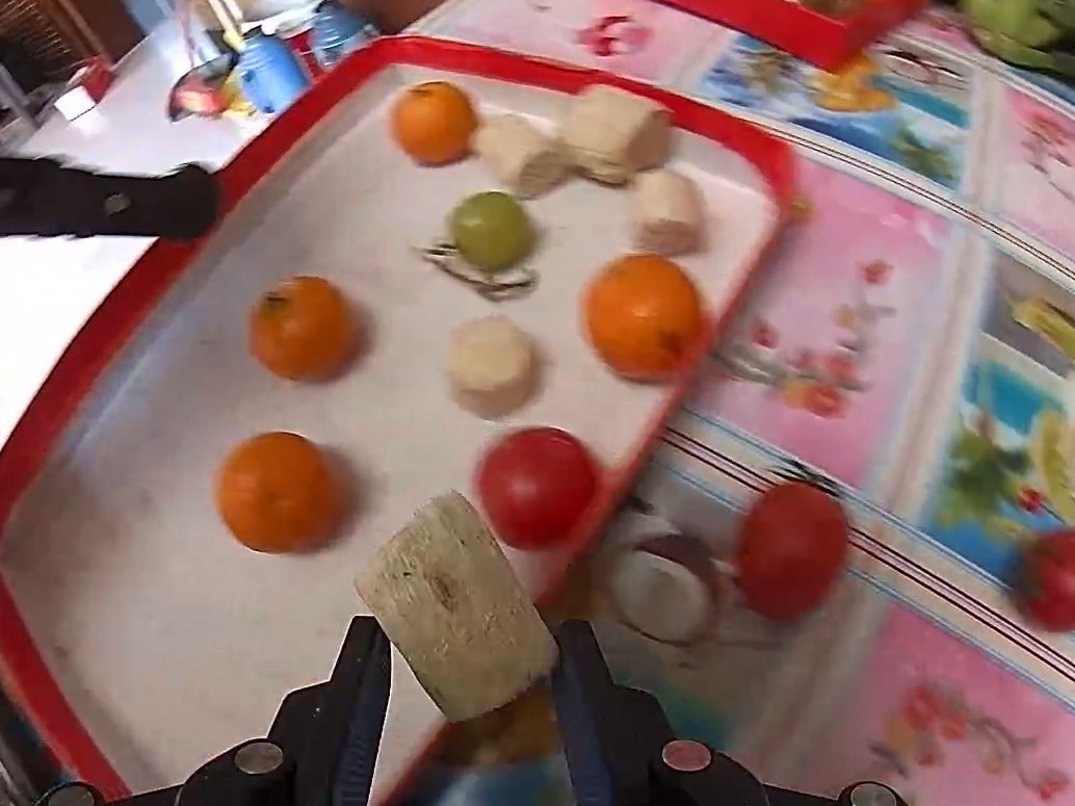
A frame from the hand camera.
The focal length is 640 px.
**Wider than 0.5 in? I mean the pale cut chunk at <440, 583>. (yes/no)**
yes

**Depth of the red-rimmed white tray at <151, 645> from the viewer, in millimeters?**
194 mm

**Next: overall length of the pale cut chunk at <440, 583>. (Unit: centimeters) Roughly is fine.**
3 cm

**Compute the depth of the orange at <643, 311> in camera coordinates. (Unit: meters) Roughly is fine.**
0.16 m

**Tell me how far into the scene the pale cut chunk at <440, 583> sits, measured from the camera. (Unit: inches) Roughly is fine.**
4 in

